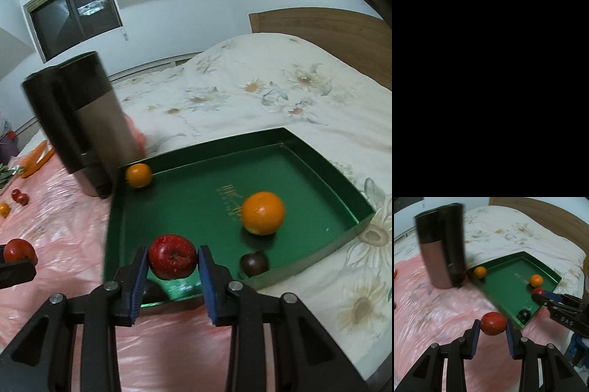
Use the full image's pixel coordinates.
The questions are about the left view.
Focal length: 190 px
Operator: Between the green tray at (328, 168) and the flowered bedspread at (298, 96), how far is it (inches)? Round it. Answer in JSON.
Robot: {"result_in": 14}
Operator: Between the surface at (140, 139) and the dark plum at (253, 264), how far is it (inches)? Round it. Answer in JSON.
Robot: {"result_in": 13}
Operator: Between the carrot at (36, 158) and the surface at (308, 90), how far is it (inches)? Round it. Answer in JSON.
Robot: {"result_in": 36}
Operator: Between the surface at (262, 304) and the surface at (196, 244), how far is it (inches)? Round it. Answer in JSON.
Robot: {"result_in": 5}
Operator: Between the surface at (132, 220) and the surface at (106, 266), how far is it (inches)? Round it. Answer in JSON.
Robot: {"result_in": 3}
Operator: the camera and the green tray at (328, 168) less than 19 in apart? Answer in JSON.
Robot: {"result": true}
